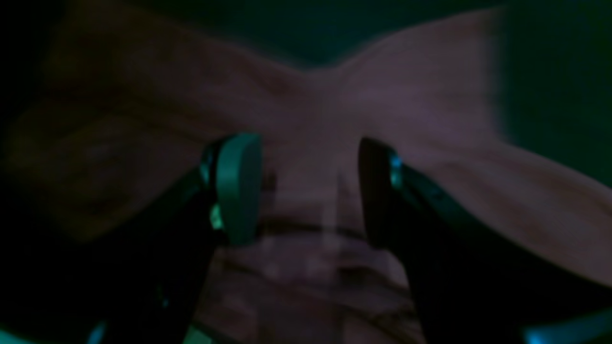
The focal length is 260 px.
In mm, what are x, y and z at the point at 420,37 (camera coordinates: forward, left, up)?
(192, -84, 99)

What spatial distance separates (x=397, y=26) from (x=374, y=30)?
1.7 cm

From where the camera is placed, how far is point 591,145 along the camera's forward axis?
0.169 metres

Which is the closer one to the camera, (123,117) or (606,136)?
(606,136)

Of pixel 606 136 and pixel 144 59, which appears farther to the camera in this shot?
pixel 144 59

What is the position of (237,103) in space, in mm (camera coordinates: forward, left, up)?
(219, 57, 58)

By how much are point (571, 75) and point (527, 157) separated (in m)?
0.062

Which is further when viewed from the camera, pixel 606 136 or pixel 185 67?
pixel 185 67

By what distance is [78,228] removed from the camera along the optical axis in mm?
245

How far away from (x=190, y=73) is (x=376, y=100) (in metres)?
0.161

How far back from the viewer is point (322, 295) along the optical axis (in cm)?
19.7

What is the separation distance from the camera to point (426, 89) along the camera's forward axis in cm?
19.0

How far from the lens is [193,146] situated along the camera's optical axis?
226 mm

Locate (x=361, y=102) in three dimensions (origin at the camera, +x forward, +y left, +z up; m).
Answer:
(0.199, -0.042, 0.053)

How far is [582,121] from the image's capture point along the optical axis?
0.561 ft

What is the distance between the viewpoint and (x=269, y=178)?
0.682 ft

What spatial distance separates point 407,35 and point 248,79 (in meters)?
0.128

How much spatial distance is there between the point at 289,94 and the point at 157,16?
0.490 ft

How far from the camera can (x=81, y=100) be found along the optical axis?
252 millimetres

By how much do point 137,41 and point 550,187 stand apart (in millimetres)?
351

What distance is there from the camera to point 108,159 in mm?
243
